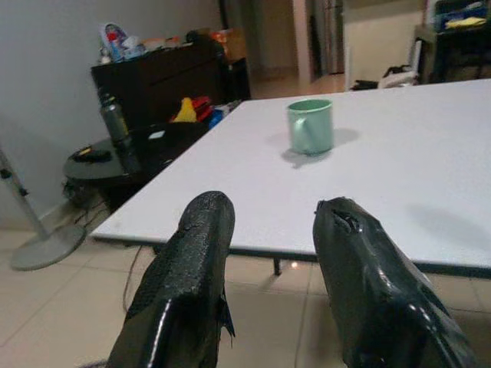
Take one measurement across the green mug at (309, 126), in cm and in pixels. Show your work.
Real size ~ 7.1 cm
Edges: (289, 128), (332, 125)
Size in the image = sqrt((332 - 289)**2 + (128 - 125)**2) = 43 px
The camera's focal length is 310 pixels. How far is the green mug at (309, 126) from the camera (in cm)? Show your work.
Depth = focal length * real size / size in the image = 310 * 7.1 / 43 = 51.2 cm
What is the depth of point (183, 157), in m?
0.635
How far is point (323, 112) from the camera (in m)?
0.497
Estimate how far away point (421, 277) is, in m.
0.063
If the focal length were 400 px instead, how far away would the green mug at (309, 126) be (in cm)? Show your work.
Depth = focal length * real size / size in the image = 400 * 7.1 / 43 = 66.0 cm
